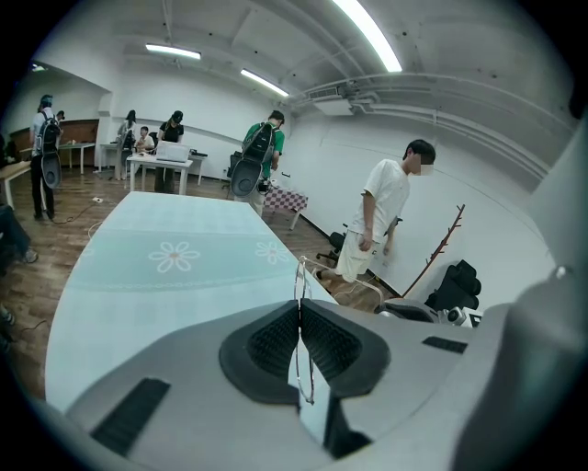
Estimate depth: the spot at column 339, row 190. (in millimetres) 2984 millimetres
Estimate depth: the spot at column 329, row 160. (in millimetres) 3154 millimetres
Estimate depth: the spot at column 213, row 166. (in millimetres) 3618 millimetres
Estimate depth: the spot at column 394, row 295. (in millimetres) 2090 millimetres
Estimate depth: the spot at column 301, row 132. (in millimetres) 3836 millimetres
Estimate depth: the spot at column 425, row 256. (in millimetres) 1780 millimetres
